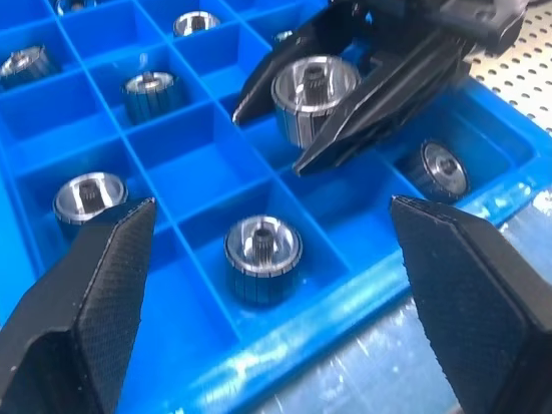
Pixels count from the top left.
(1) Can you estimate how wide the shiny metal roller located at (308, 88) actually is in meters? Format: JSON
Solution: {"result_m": 0.038}
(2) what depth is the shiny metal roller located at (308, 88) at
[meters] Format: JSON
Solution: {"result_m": 0.162}
